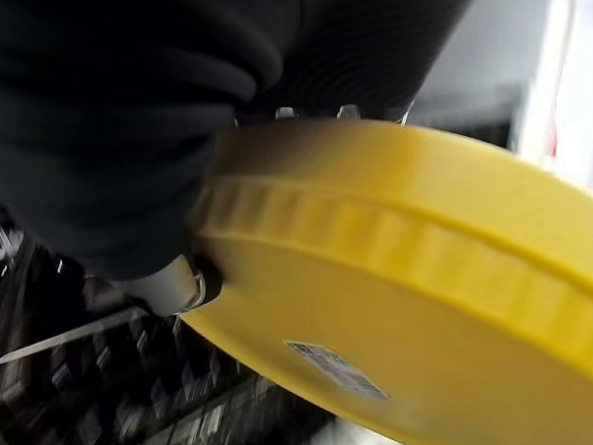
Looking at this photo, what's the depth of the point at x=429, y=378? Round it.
11 centimeters
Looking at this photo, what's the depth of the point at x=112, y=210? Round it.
6 centimeters
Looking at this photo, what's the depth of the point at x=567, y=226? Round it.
7 centimeters
